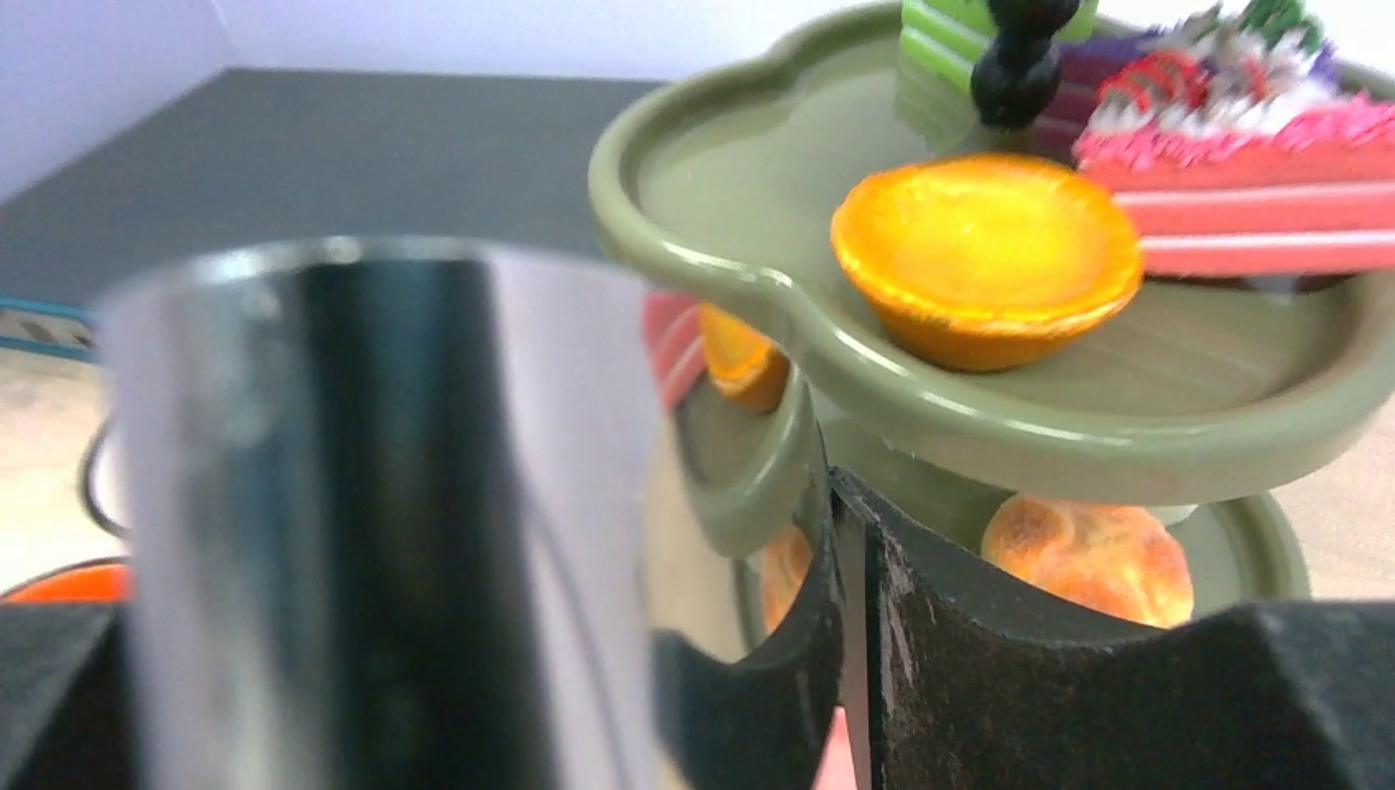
The distance between the camera and the orange tart at column 986, row 242 comes out to 158 mm.
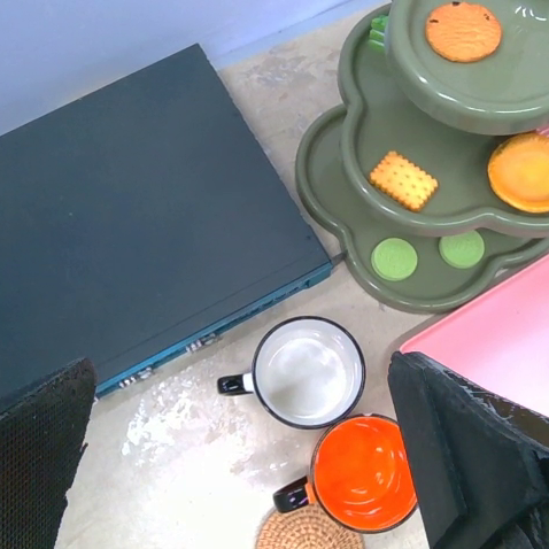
The distance between the camera and the brown biscuit at column 463, row 29 comes out to 285 mm.
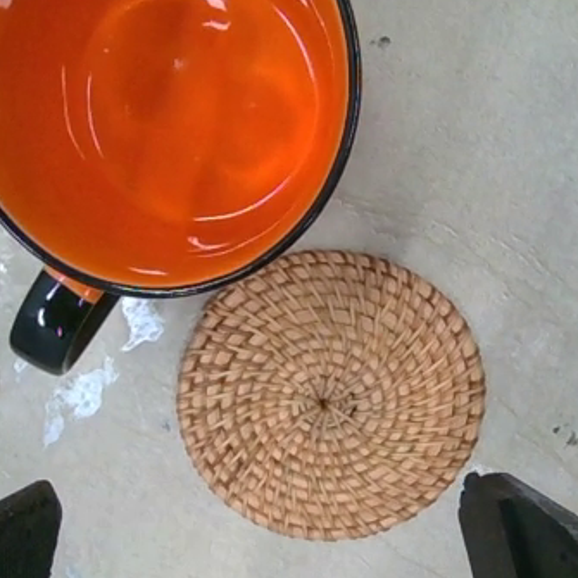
The distance between the camera and the cork coaster at column 333, row 364 comes out to 255 mm.
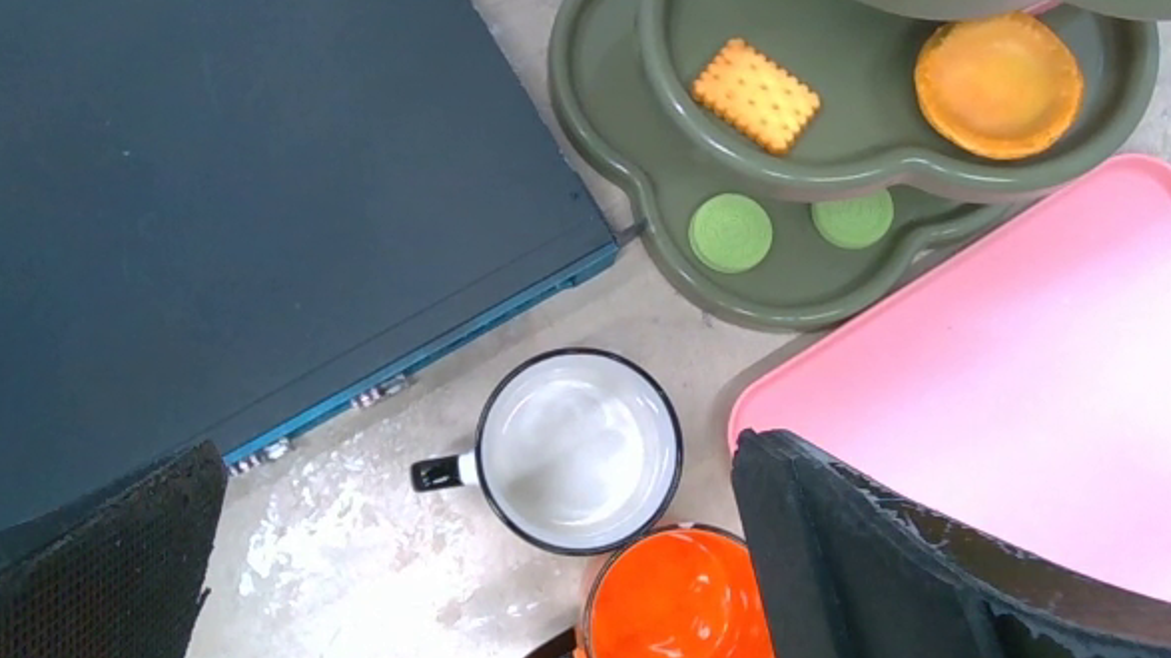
The distance between the camera and the square biscuit comes out to 349 mm.
